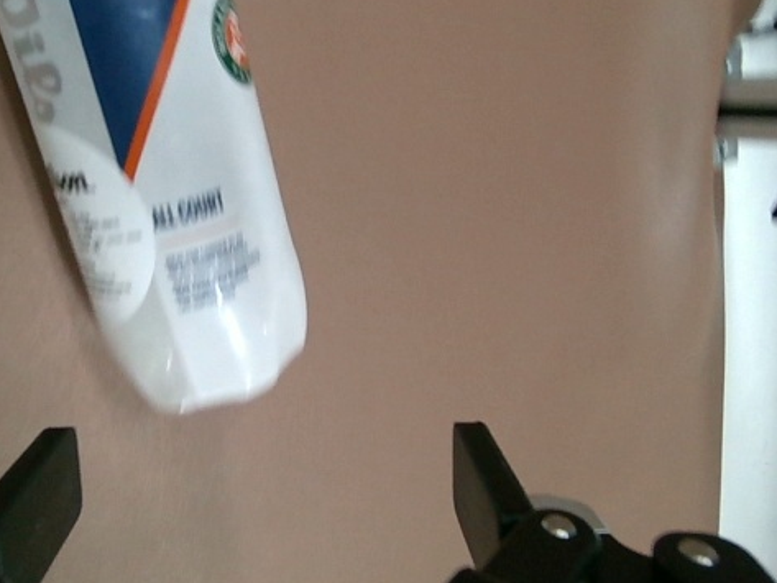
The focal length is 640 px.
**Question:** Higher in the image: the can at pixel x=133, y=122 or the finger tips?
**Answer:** The can at pixel x=133, y=122 is higher in the image.

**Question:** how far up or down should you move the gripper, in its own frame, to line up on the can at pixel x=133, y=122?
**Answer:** It's 8.1 centimeters up in the gripper's frame.

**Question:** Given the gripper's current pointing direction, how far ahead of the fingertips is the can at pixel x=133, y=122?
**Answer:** 4.4 centimeters in the pointing direction.

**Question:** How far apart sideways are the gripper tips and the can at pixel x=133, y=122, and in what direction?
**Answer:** Close to 4.3 centimeters to the left.

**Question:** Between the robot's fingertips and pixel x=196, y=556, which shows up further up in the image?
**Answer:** In the image, the robot's fingertips appear further up.

